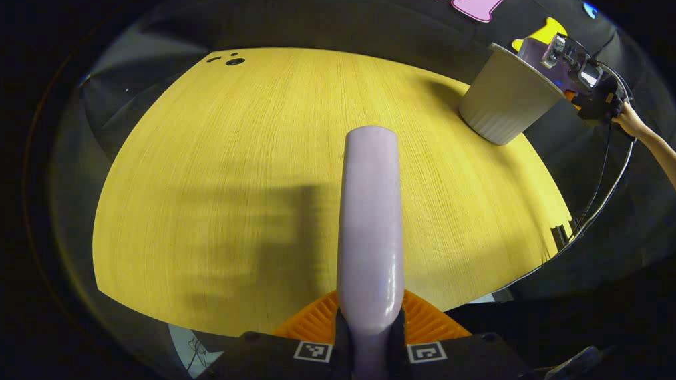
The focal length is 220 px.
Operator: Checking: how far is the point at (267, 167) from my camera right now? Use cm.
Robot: 26.7 centimetres
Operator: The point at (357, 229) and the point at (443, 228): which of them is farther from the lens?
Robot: The point at (443, 228)
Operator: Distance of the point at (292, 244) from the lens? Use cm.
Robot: 22.0 centimetres
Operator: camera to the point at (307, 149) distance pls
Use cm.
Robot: 29.4 centimetres
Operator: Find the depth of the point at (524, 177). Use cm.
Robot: 37.1 centimetres
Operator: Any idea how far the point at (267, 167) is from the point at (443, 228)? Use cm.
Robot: 25.4 centimetres
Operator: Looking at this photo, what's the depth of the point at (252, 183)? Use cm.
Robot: 25.1 centimetres
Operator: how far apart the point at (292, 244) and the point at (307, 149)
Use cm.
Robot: 15.0 centimetres
